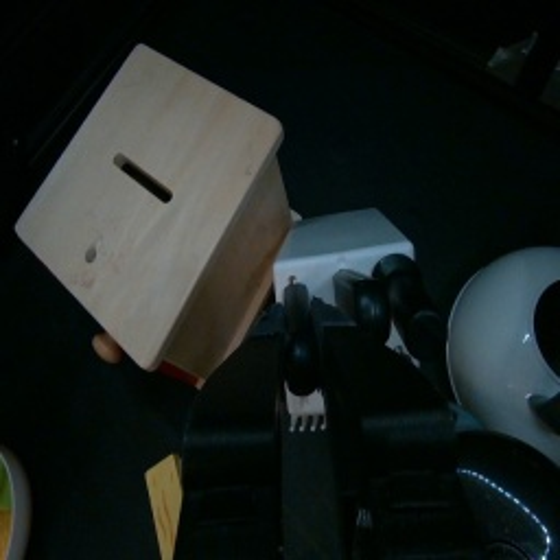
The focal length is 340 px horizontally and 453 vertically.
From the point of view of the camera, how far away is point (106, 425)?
336mm

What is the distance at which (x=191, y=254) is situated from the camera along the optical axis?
22.8cm

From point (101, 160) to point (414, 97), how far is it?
30.3 cm

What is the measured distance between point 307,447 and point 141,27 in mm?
463

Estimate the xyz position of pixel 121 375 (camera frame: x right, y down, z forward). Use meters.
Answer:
(-0.161, 0.072, 0.347)

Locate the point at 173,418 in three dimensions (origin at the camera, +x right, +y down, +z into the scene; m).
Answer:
(-0.099, 0.097, 0.321)

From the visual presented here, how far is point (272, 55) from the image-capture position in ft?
1.373

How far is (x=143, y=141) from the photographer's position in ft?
0.881

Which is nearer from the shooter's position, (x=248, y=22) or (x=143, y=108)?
(x=143, y=108)

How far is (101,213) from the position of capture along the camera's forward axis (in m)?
0.257

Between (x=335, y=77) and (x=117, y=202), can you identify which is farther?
(x=335, y=77)

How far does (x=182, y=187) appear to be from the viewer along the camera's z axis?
0.805 feet

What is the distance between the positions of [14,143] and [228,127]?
1.143ft

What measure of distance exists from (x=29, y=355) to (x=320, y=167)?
1.174 feet

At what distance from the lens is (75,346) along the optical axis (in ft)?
1.220

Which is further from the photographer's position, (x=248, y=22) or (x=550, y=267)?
(x=248, y=22)

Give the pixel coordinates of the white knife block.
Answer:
(346, 248)

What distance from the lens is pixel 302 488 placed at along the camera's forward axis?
287mm
